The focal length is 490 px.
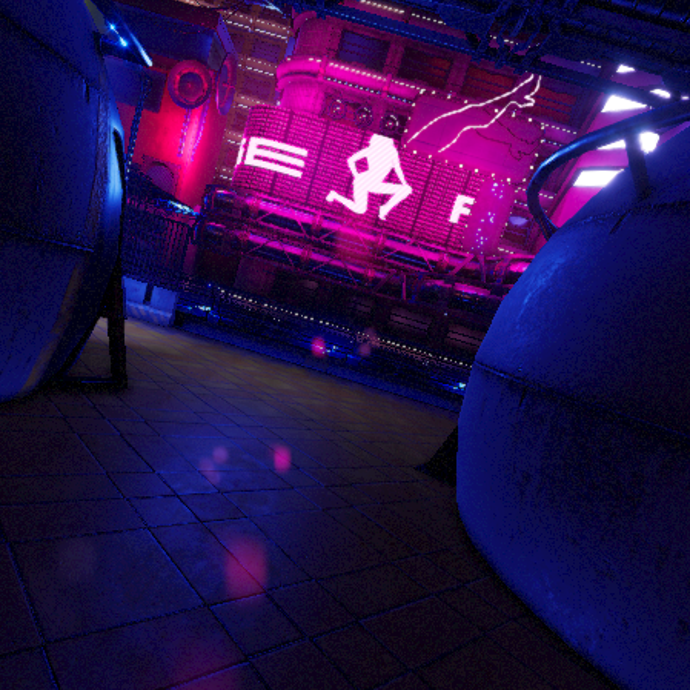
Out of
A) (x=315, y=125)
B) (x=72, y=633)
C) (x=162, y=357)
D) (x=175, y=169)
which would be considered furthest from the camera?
(x=175, y=169)

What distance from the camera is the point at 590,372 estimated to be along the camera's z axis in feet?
11.9

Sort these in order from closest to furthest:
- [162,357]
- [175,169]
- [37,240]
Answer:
[37,240] → [162,357] → [175,169]

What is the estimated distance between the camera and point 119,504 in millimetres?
3478

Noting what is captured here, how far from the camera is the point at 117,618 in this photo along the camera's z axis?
93.0 inches

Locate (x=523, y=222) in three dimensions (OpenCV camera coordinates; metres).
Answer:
(14.05, -9.54, 42.09)

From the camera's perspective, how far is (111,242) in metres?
5.50

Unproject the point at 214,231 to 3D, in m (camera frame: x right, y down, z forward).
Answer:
(-10.37, -8.71, 38.87)

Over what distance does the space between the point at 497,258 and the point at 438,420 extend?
26806 mm

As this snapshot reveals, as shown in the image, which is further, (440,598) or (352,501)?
(352,501)

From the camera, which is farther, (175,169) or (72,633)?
(175,169)

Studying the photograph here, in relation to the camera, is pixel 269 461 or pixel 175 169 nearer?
pixel 269 461

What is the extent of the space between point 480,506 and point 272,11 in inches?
3097

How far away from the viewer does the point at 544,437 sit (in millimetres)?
3842

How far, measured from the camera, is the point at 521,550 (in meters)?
3.96

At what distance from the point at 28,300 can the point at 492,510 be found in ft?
15.0

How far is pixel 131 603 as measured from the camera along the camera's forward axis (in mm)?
2507

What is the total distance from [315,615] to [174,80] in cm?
5314

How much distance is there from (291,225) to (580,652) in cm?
3765

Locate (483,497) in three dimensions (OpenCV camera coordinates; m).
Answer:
(1.27, 1.44, 4.58)

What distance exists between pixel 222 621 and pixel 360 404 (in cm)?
815

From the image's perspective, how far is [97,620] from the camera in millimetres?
2307

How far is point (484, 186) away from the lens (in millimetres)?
39816
